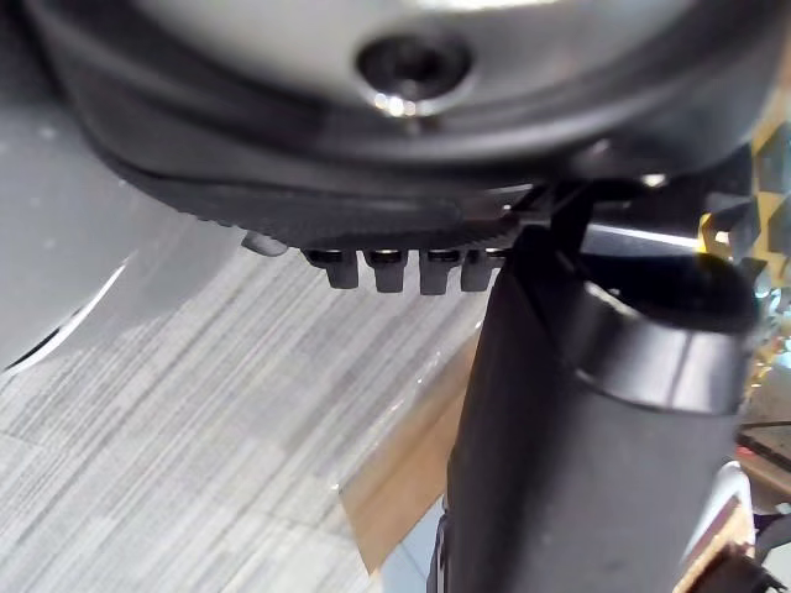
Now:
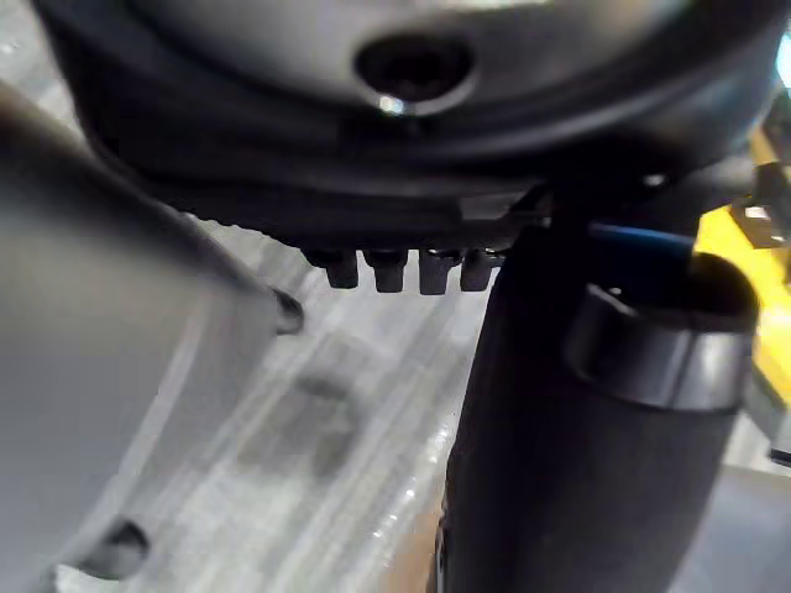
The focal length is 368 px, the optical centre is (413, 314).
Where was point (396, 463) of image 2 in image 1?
[387, 367]
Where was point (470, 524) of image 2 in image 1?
on the gripper
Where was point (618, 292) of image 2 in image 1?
on the gripper
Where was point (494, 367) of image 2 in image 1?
on the gripper
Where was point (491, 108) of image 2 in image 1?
on the gripper
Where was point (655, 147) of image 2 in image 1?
on the gripper
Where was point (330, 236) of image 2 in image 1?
on the gripper
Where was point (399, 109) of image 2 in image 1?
moved
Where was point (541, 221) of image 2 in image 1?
on the gripper
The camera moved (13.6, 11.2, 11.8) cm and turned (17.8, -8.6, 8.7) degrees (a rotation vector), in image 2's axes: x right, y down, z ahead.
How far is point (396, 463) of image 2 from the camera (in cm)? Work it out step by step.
Match in image 1: (387, 367)
Lens distortion: small
With the camera's turn undone = (387, 367) rotated by (-17.8, 8.6, -8.7) degrees = (461, 493)
Parallax in x = 461 - 396 = 65 px
Pixels from centre = 461 - 413 = 48 px
Depth = (focal length × move right - pixels from centre × move ahead) / parallax = (368 × 13.6 - 48 × 11.8) / 65 = (5004.8 - 566.4) / 65 = 4438.4 / 65 = 68.3 cm
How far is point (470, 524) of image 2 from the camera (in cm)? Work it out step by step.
Match in image 1: it moves with the camera, so can't triangulate
Depth by eye ≈ 6.6 cm
